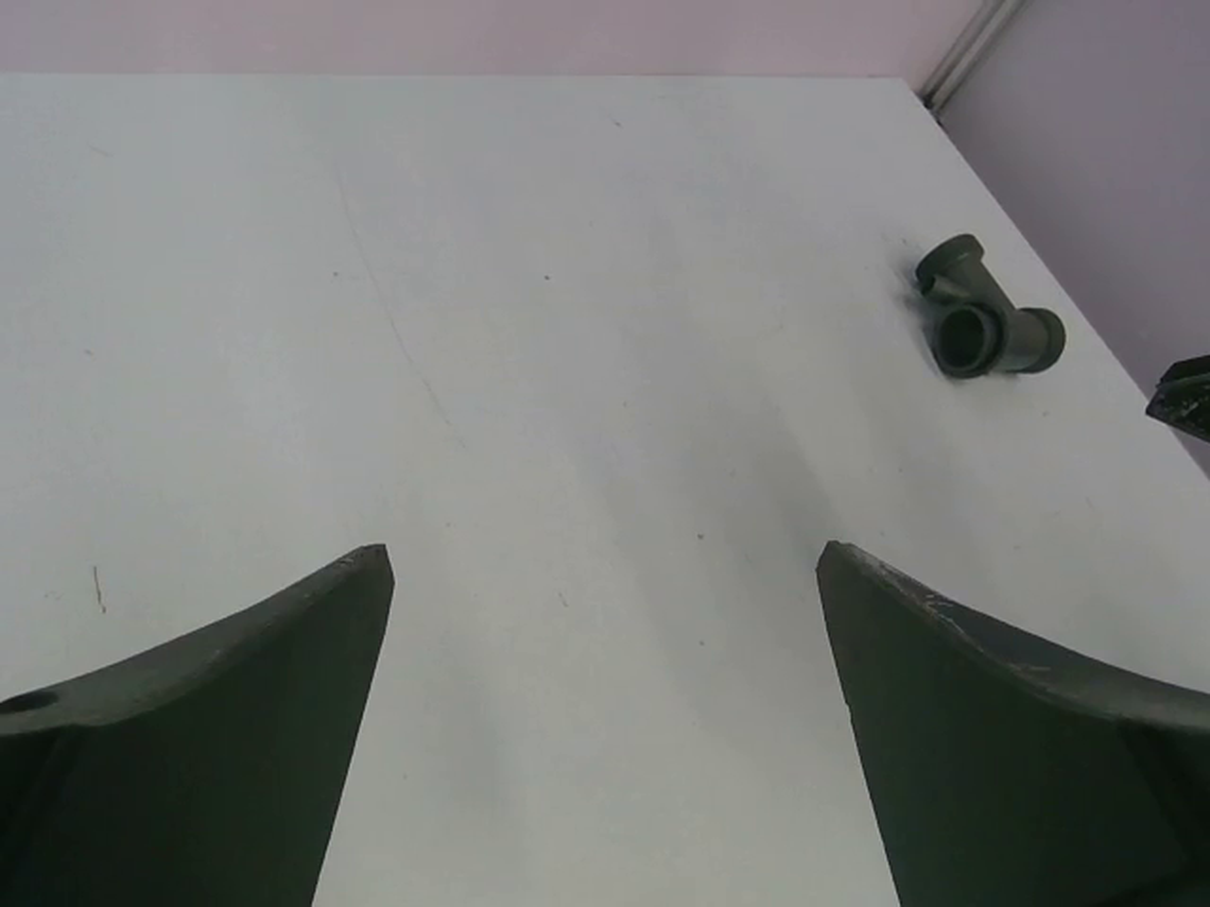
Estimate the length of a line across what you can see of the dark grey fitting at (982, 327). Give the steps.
Real size ≈ 13.5 cm
Edge pixels: (917, 266), (1031, 373)
Size in pixels = sqrt((1031 - 917)^2 + (373 - 266)^2) = 156 px
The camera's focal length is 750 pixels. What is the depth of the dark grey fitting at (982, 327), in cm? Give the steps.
Depth = focal length * real size / size in pixels = 750 * 13.5 / 156 = 64.9 cm
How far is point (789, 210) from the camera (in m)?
0.68
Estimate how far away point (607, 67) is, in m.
0.69
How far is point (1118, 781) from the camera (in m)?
0.07
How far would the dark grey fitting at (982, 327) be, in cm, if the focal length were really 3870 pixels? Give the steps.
Depth = focal length * real size / size in pixels = 3870 * 13.5 / 156 = 334.9 cm
